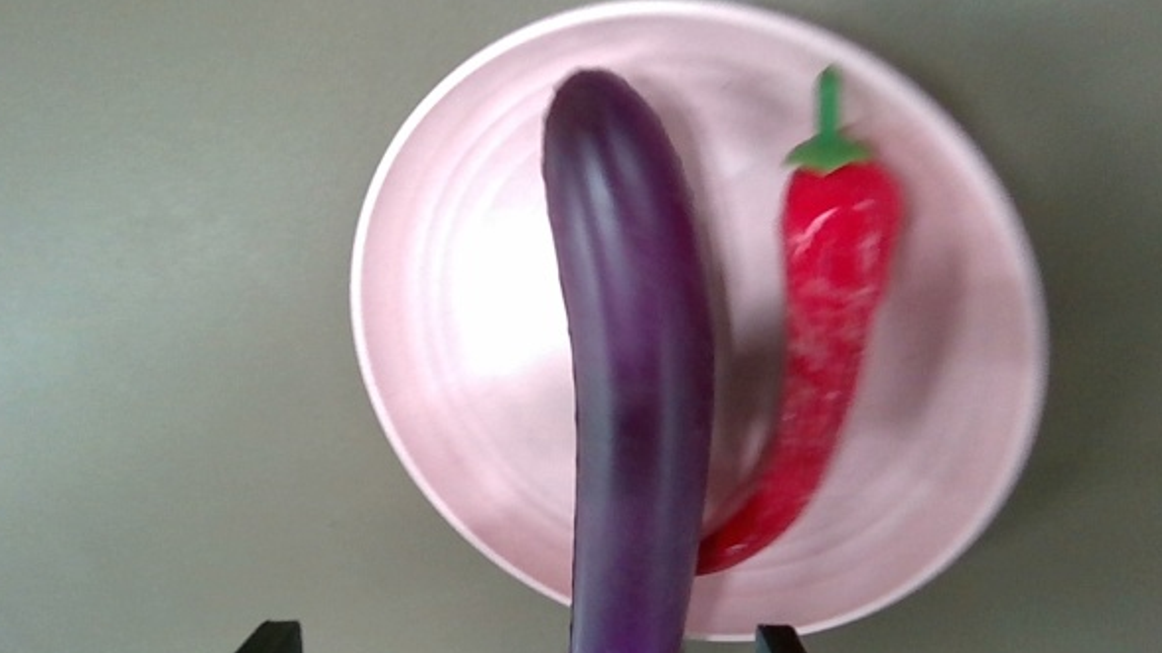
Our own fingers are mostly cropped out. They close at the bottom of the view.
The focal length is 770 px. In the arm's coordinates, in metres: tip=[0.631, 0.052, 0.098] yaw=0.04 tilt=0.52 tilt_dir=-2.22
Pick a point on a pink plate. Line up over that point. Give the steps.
Pink plate: pixel (462, 344)
Spot straight below the gripper: (598, 512)
Gap right in the image ≈ -0.064 m
Gap up in the image ≈ 0.017 m
Image right, in the arm's axes = (cos(yaw), sin(yaw)) = (cos(0.04), sin(0.04)) = (0.999, 0.040)
Image up, in the arm's axes = (-sin(yaw), cos(yaw)) = (-0.040, 0.999)
Move = gap right × image right + gap up × image up = -0.064 × (0.999, 0.040) + 0.017 × (-0.040, 0.999) = (-0.065, 0.014) m
Target = tip + move = (0.631, 0.052) + (-0.065, 0.014) = (0.566, 0.066) m
Length of the move = √((-0.065)² + 0.014²) = 0.066 m
Lined up to begin with (within 0.02 m)? 0.066 ≥ 0.02, so no
